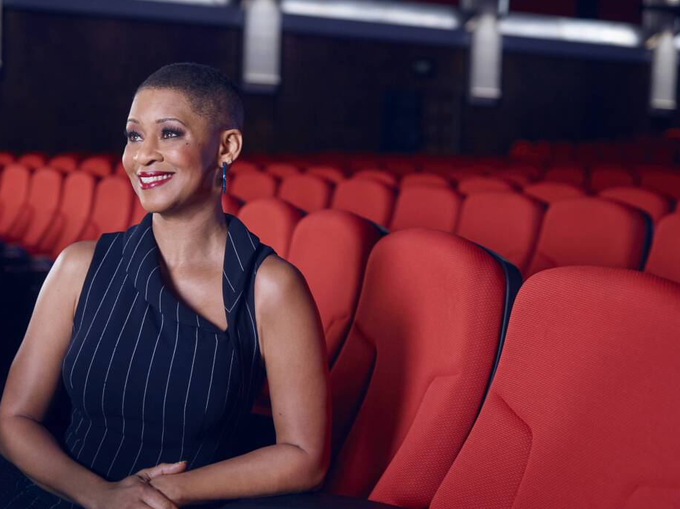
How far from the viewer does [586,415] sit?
1.29m

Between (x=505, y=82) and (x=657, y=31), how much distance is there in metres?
3.98

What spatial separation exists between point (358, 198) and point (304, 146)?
532 inches

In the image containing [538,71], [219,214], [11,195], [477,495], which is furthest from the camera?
[538,71]

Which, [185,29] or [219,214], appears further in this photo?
[185,29]

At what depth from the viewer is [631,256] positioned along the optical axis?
8.58 feet

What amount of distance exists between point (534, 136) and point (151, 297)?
18989mm

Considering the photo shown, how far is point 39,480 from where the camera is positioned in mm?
1708

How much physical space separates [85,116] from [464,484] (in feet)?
49.2

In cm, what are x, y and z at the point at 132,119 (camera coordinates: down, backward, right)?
(-26, -173, -40)

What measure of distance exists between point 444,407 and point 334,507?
0.92 ft

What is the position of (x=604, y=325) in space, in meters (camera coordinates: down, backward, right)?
(0.10, -1.31, 0.38)

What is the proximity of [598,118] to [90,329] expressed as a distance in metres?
20.1

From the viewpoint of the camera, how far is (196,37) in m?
16.0

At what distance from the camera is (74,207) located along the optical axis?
519cm

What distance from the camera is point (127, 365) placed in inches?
66.3

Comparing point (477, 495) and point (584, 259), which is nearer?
point (477, 495)

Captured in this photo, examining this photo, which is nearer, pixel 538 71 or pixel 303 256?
pixel 303 256

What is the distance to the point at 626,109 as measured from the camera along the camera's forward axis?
20728 mm

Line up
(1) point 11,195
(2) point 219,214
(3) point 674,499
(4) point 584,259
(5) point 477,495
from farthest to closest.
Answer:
(1) point 11,195 → (4) point 584,259 → (2) point 219,214 → (5) point 477,495 → (3) point 674,499

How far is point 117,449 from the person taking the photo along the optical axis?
173cm

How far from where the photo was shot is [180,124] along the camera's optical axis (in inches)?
67.1

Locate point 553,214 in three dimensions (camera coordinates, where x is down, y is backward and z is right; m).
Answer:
(-0.14, -3.13, 0.73)
